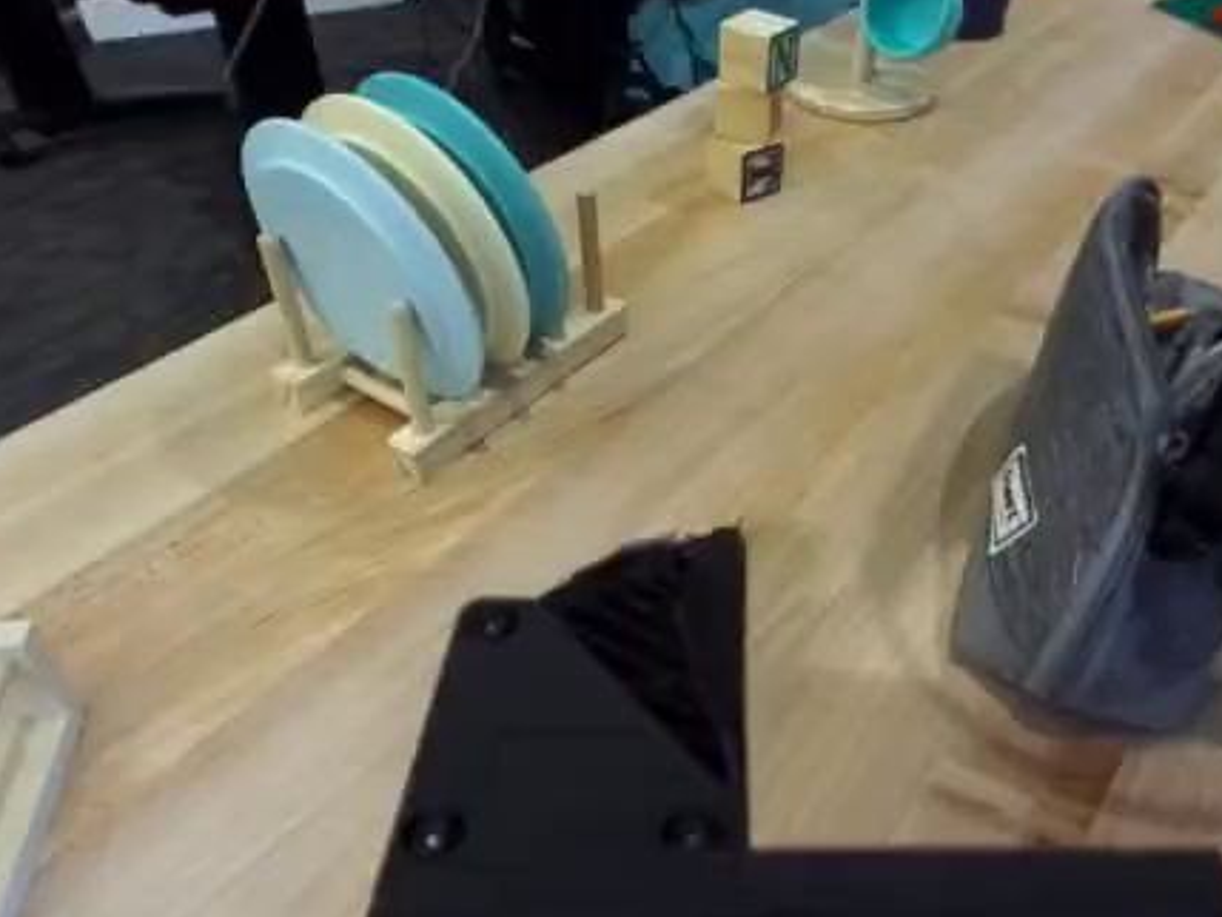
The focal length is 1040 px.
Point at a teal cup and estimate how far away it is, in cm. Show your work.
Pixel: (907, 38)
Edge pixels: (861, 14), (961, 14)
Size in the image = 961 - 861 = 100 px
Physical size ≈ 6.3 cm
Distance from the camera = focal length · physical size / size in the image = 1040 · 6.3 / 100 = 65.5 cm
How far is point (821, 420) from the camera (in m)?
0.434
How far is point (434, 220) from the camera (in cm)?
35.6
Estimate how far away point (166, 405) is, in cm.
42.0
